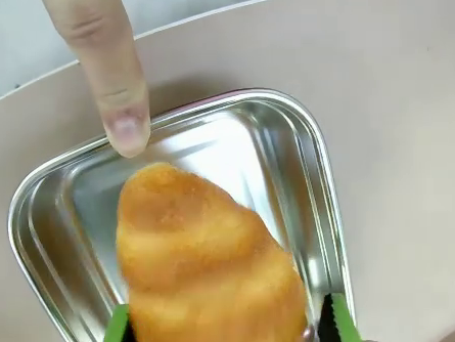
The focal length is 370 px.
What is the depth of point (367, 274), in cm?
22.9
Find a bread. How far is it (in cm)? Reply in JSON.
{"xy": [217, 292], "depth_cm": 10.1}
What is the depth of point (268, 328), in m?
0.103
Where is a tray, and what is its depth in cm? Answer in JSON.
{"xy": [254, 141], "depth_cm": 18.4}
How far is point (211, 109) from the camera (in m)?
0.129
